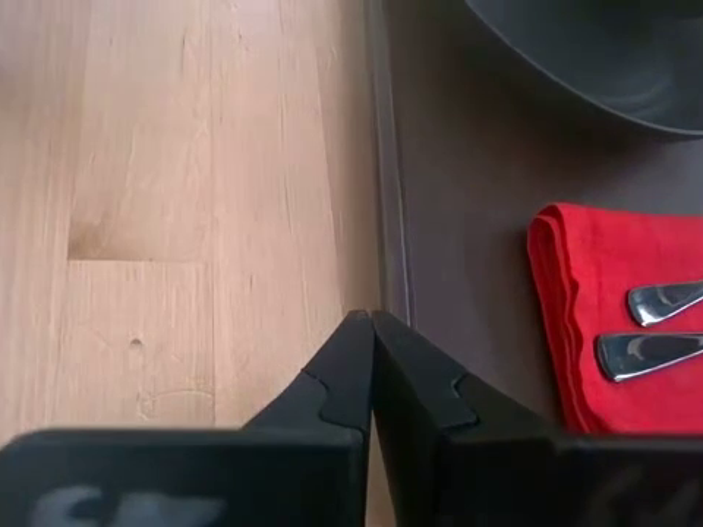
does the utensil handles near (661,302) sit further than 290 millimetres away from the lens nope
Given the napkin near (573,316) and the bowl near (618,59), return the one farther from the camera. That would be the bowl.
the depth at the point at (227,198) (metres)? Approximately 0.177 metres.
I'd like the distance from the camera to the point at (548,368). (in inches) Around 7.6 inches.
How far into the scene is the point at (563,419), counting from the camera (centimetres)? It's roughly 18.8 centimetres from the lens.
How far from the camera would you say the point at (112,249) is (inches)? It's 6.1 inches away.
